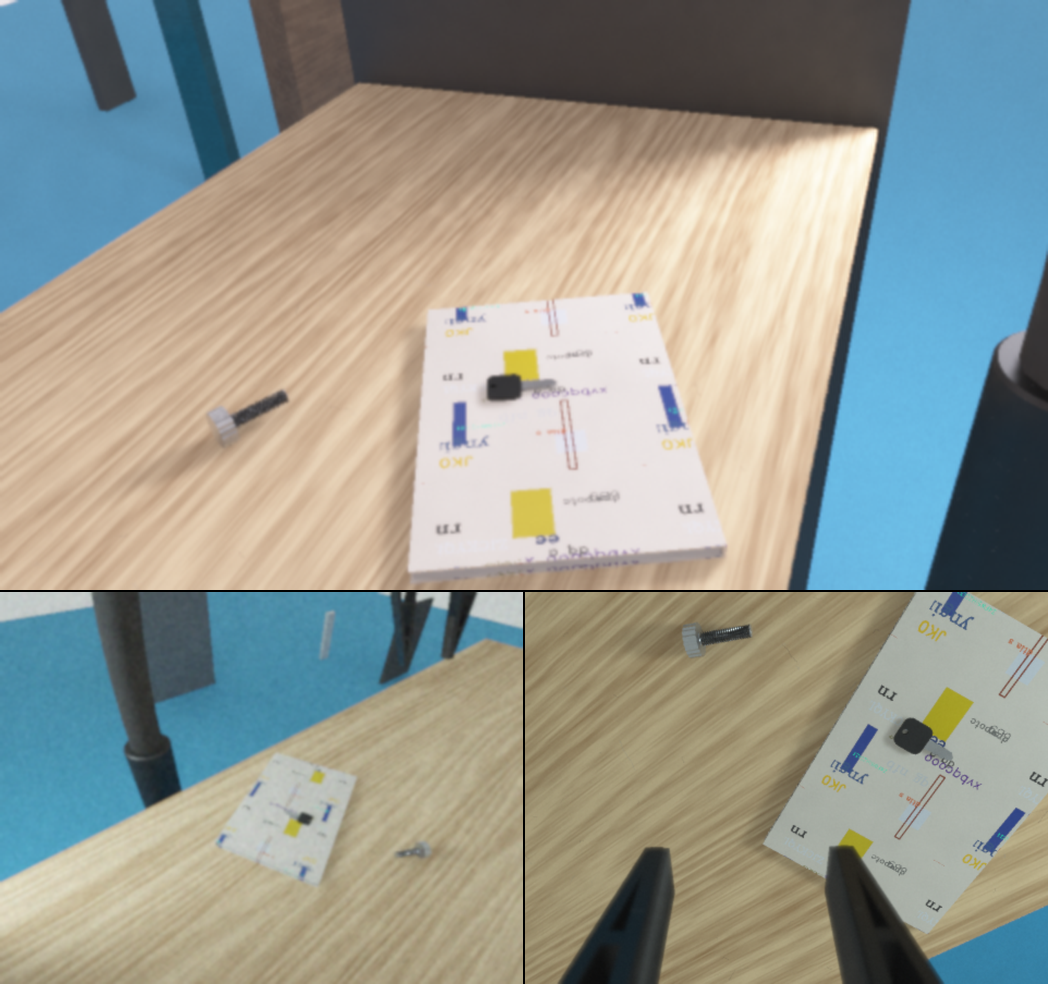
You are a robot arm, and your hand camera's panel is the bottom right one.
Input: how far is the key at <918, 739> in front of gripper along the direction its pointing
I need it in centimeters. A rough figure will do.
Output: approximately 22cm
Input: Is the book at <973, 710> less than 10cm from where the fingers end? Yes or no?
Output: no
Input: Is the bolt at <708, 638> within a radius of 20cm around the gripper fingertips? Yes or no?
Output: no
Input: Should you shift left or right to be lined up with the key at <918, 739>?
Output: right
